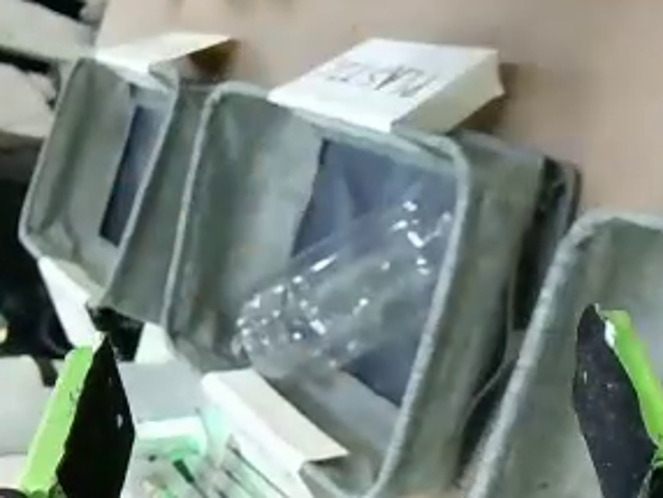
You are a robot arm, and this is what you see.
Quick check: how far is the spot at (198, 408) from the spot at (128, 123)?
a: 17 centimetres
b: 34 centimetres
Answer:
b
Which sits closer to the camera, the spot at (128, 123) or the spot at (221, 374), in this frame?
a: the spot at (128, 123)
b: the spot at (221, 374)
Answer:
b
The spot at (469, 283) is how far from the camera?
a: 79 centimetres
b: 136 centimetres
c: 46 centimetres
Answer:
c
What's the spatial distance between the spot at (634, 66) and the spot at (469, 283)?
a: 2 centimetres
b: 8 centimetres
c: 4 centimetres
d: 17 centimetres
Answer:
d
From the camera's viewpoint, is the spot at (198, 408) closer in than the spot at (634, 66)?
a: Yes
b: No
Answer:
b
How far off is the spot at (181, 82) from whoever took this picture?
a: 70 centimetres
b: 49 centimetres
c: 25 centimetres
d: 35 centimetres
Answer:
a
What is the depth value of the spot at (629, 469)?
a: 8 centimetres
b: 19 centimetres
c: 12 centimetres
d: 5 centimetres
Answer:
c
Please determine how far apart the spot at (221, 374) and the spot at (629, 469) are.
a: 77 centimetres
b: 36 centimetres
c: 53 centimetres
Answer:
c
